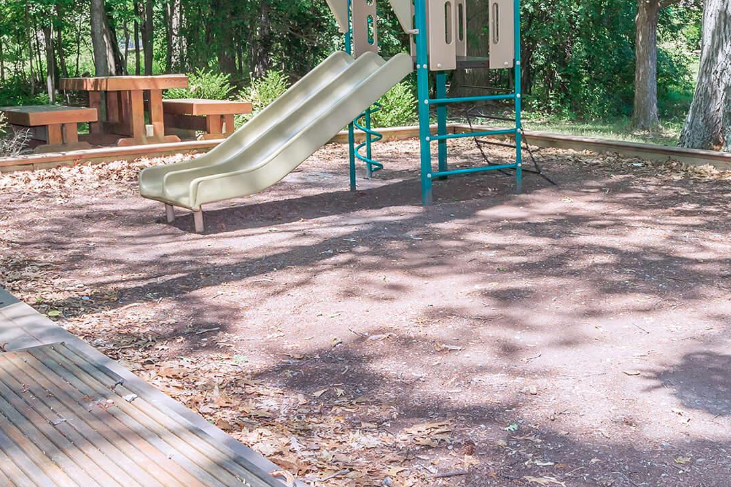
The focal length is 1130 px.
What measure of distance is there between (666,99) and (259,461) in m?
19.9

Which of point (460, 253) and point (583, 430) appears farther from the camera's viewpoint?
point (460, 253)

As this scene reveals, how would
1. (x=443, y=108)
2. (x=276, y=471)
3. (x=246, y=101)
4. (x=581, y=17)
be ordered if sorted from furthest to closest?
(x=581, y=17) > (x=246, y=101) > (x=443, y=108) > (x=276, y=471)

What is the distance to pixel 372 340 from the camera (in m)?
5.70

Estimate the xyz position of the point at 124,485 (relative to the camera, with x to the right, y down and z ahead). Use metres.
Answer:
(-0.53, 0.54, 2.58)

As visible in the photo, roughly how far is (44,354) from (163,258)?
13.5 ft

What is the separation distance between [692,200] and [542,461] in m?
6.11

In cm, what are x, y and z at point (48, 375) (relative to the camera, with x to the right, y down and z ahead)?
(-95, 39, 349)

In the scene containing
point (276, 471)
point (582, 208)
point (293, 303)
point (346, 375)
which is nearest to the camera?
point (276, 471)

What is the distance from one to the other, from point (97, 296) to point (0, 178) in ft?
18.1

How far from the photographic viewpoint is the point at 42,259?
7824 mm

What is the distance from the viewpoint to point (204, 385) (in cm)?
504

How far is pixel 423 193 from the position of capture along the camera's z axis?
9.95 meters

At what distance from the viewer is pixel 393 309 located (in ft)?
20.6

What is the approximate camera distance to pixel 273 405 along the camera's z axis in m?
4.76

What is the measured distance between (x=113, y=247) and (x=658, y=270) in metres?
3.86

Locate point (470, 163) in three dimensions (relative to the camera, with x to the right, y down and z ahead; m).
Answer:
(1.15, -0.87, 12.23)

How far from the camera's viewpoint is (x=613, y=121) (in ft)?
63.8

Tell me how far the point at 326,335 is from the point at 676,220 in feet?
13.1

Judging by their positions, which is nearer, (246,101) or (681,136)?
(681,136)

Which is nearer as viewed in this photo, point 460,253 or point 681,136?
point 460,253

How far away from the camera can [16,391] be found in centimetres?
332

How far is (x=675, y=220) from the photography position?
8731mm
